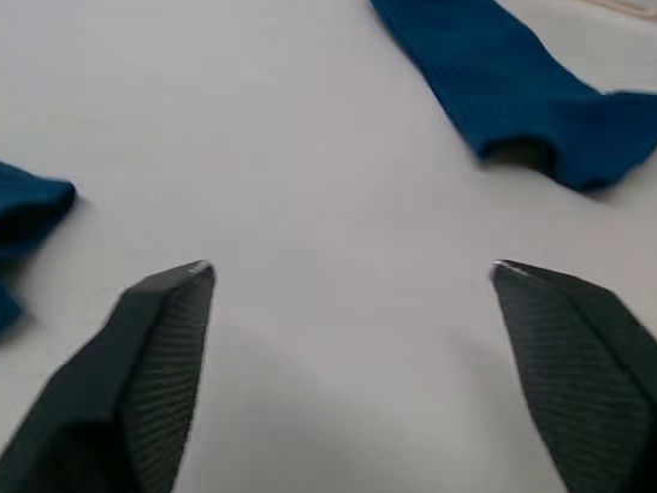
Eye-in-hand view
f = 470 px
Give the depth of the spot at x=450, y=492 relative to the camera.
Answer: Roughly 9.1 cm.
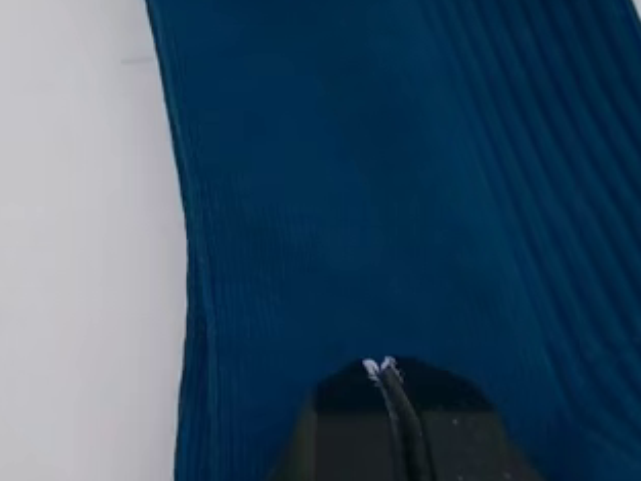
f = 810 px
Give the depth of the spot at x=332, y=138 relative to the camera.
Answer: Roughly 12.1 cm.
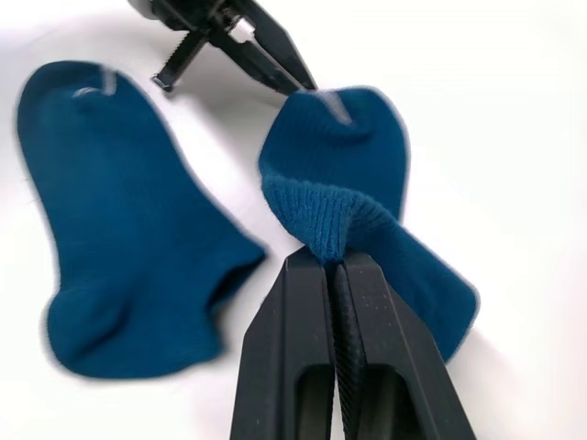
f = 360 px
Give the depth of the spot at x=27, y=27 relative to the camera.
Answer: Roughly 27.2 cm.
